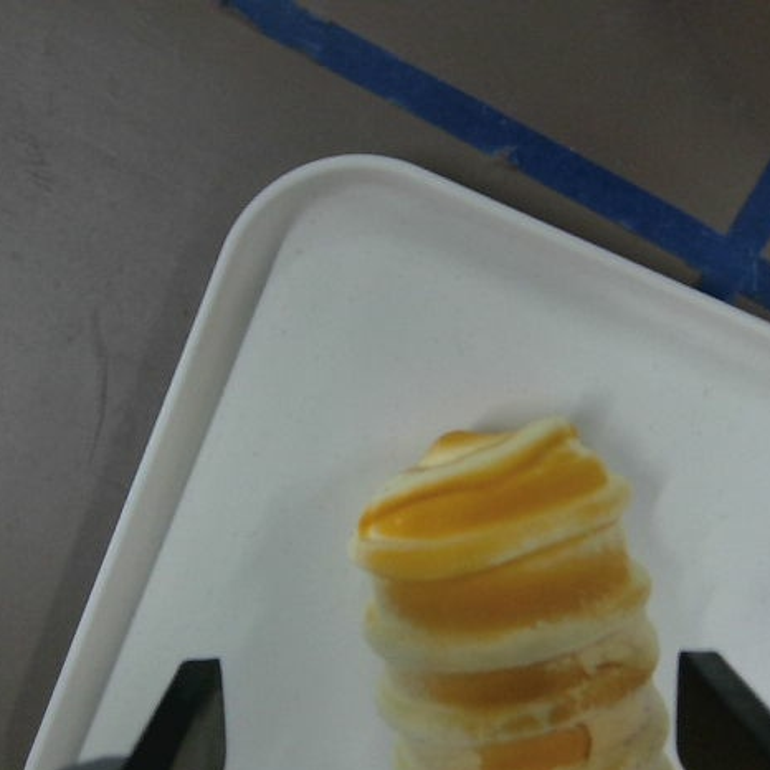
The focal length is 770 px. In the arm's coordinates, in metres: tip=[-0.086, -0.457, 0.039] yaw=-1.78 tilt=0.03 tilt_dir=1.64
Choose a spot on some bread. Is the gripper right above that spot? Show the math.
Bread: at (509, 564)
Going straight down, the gripper lands at: (444, 667)
Offset right in the picture ≈ 0.014 m
Offset up in the picture ≈ 0.021 m
Picture right, in the arm's axes = (cos(yaw), sin(yaw)) = (cos(-1.78), sin(-1.78)) = (-0.208, -0.978)
Picture up, in the arm's axes = (-sin(yaw), cos(yaw)) = (0.978, -0.208)
Move = offset right × picture right + offset up × picture up = 0.014 × (-0.208, -0.978) + 0.021 × (0.978, -0.208) = (0.018, -0.018) m
New position = tip + move = (-0.086, -0.457) + (0.018, -0.018) = (-0.068, -0.475) m
Length of the move = √(0.018² + (-0.018)²) = 0.025 m
Lined up (within 0.02 m)? 0.025 ≥ 0.02, so no
